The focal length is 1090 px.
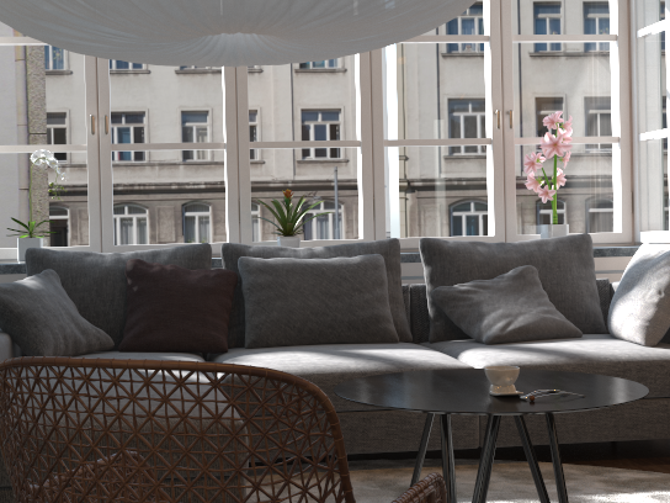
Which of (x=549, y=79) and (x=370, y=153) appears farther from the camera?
(x=549, y=79)

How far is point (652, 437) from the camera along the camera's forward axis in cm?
422

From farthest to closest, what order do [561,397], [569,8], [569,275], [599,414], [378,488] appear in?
[569,8]
[569,275]
[599,414]
[378,488]
[561,397]

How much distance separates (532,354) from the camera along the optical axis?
426 centimetres

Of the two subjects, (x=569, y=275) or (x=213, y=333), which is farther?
(x=569, y=275)

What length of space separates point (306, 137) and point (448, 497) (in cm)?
5688

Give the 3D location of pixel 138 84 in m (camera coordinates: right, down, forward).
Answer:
(-11.04, -9.38, 60.64)

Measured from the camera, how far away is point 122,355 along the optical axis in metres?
4.32

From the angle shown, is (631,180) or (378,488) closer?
(378,488)

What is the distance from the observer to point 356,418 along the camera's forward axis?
401 centimetres

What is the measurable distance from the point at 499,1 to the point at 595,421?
8.03 ft

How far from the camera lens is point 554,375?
10.7 feet

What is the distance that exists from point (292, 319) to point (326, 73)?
182 feet

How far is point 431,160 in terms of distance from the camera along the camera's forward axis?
5569cm

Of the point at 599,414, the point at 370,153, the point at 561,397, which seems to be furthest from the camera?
the point at 370,153

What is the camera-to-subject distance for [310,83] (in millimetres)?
59254

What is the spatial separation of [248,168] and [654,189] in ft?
86.6

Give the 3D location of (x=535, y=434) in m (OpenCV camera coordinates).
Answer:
(0.74, 0.68, 4.13)

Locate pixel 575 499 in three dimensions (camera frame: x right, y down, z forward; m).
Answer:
(0.79, 0.82, 3.65)

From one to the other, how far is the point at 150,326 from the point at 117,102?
58095 mm

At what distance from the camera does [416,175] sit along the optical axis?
55870mm

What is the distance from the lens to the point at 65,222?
61.0 m

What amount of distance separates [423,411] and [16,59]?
201 feet
